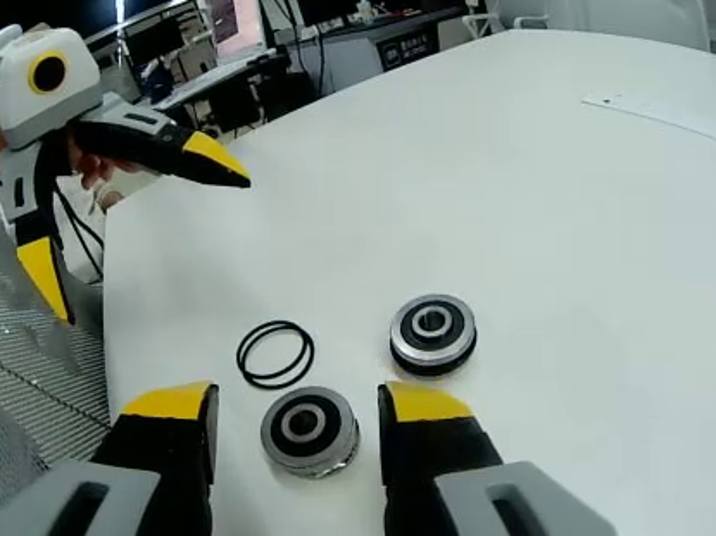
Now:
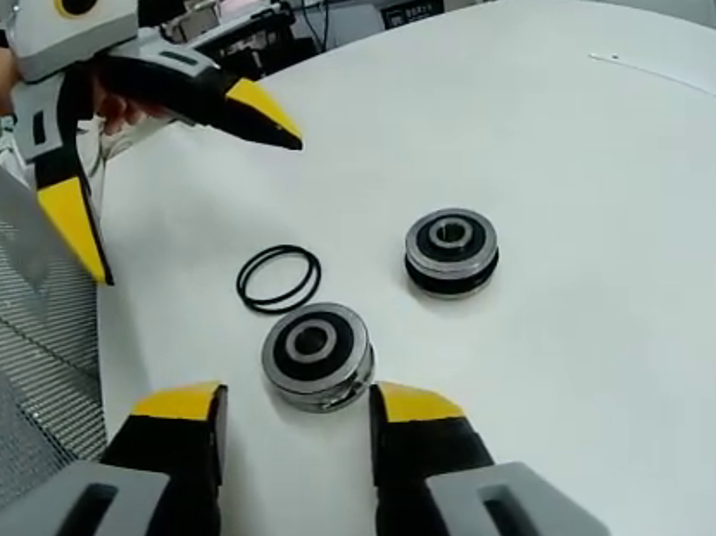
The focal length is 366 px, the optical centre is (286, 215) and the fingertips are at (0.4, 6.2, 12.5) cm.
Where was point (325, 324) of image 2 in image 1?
[316, 408]
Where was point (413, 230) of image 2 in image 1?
[397, 317]
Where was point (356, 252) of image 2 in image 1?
[346, 330]
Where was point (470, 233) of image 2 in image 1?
[449, 321]
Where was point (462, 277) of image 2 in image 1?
[443, 363]
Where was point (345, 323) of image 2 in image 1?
[334, 406]
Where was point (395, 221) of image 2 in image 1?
[383, 299]
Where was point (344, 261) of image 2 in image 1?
[335, 339]
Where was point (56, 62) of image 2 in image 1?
[32, 133]
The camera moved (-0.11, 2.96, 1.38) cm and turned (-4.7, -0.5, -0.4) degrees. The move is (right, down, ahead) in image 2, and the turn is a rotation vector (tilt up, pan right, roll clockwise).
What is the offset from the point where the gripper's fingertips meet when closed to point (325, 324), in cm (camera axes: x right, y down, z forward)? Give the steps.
In image 1: (316, 408)
Lens distortion: too large to triangulate
Depth ~ 13.4 cm
Right of the camera ~ 1.5 cm
Down from the camera ~ 4.2 cm
Offset = (right, down, depth) - fingertips = (1.5, 4.2, 13.4) - (0.4, 6.2, 12.5) = (1.1, -2.0, 0.9) cm
Between the fingers? no
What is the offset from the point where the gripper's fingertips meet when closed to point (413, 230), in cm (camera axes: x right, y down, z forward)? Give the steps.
In image 1: (397, 317)
Lens distortion: too large to triangulate
Depth ~ 16.3 cm
Right of the camera ~ 5.9 cm
Down from the camera ~ 0.7 cm
Offset = (right, down, depth) - fingertips = (5.9, 0.7, 16.3) - (0.4, 6.2, 12.5) = (5.5, -5.5, 3.8) cm
Between the fingers? no
